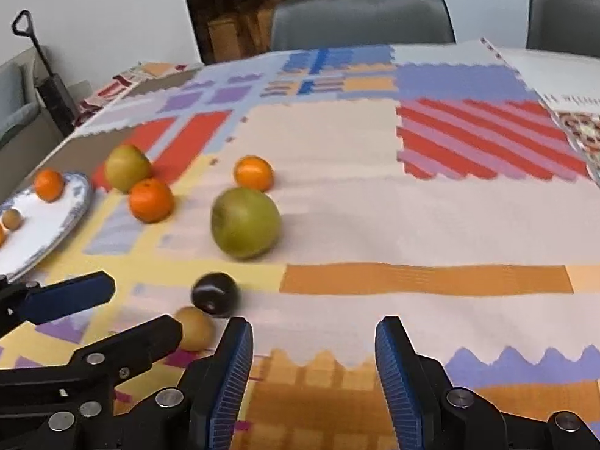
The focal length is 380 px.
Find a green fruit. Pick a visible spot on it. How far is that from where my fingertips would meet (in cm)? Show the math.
Where the fingertips would meet: at (317, 330), depth: about 12.9 cm
Green fruit: at (245, 220), depth: about 23.9 cm
Ahead = object depth - fingertip depth = 23.9 - 12.9 = 11.0 cm
Right of the fingertips: about -4.5 cm
Down from the fingertips: about -4.1 cm
Distance = sqrt(ahead^2 + right^2 + down^2) = sqrt(11.0^2 + (-4.5)^2 + (-4.1)^2) = 12.6 cm
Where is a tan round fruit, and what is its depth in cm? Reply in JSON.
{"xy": [197, 324], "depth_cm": 20.2}
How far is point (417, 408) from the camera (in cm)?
7.5
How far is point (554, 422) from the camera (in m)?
0.064
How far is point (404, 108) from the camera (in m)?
0.417
